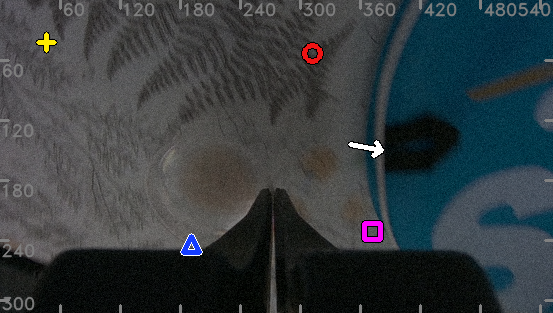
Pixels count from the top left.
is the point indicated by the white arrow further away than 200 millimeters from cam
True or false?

False.

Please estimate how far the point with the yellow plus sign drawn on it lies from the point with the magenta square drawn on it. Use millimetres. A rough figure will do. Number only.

195

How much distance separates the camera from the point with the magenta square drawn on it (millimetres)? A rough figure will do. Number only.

185

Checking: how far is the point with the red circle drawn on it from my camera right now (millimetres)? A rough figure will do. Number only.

142

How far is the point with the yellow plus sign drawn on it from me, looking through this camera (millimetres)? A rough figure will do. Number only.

139

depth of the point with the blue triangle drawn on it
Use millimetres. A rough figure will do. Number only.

188

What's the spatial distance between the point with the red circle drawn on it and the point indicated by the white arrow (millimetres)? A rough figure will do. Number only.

54

